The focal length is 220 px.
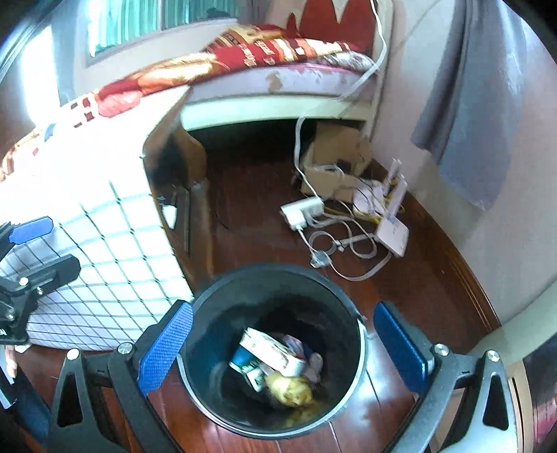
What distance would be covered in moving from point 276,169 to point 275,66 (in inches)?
18.17

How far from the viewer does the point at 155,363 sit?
0.06m

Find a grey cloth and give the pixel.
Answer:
(467, 101)

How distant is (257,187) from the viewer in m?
0.85

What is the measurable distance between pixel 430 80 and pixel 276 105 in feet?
1.88

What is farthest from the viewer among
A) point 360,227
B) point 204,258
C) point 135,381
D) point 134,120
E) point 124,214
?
point 360,227

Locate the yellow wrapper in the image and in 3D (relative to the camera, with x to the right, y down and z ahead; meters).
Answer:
[291,391], at (0.020, 0.269, 0.279)

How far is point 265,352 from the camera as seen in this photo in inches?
12.48

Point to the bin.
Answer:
(209, 384)

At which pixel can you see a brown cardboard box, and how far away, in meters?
(332, 155), 0.917 meters

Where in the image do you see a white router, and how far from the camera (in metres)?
[393,232], 0.643 metres

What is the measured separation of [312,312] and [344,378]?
131mm

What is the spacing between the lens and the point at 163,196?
692 millimetres

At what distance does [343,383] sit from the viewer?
21.7cm

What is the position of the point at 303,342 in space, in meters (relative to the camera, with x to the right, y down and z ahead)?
(0.051, 0.238, 0.400)

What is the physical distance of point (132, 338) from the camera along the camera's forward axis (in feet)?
1.01

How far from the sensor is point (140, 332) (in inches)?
11.79

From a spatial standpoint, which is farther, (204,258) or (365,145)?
(365,145)

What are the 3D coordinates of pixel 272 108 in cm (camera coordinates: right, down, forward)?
(-2.3, -43.3, 70.9)

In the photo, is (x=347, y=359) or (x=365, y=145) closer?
(x=347, y=359)

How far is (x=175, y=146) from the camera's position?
2.001 feet

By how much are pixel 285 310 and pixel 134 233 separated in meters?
0.29

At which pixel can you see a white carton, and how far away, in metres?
(270,348), 0.321 metres
